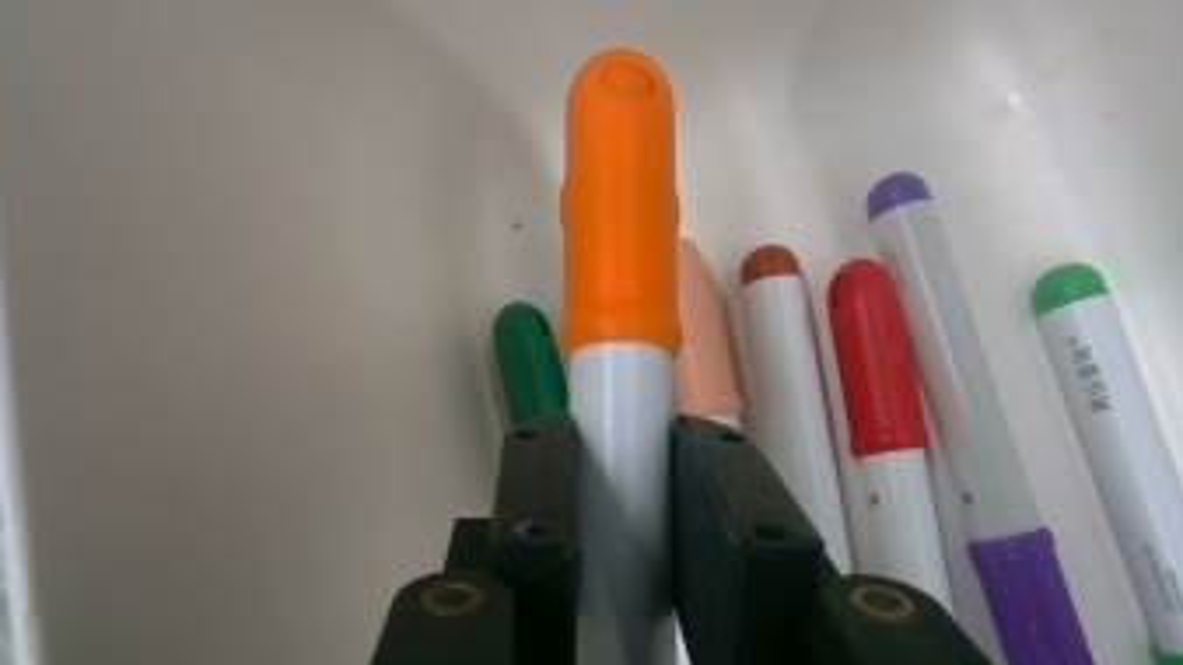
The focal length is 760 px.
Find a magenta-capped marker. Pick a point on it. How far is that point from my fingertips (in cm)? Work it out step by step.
Where the fingertips would meet: pixel (605, 464), depth ≈ 11.2 cm
Magenta-capped marker: pixel (1013, 547), depth ≈ 16.4 cm
Ahead = object depth - fingertip depth = 16.4 - 11.2 = 5.2 cm
Right of the fingertips ≈ 9.2 cm
Down from the fingertips ≈ 2.1 cm
Straight-line distance = sqrt(ahead^2 + right^2 + down^2) = sqrt(5.2^2 + 9.2^2 + 2.1^2) = 10.8 cm
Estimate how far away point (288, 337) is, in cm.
11.3
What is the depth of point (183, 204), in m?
0.095
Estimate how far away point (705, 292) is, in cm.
18.6
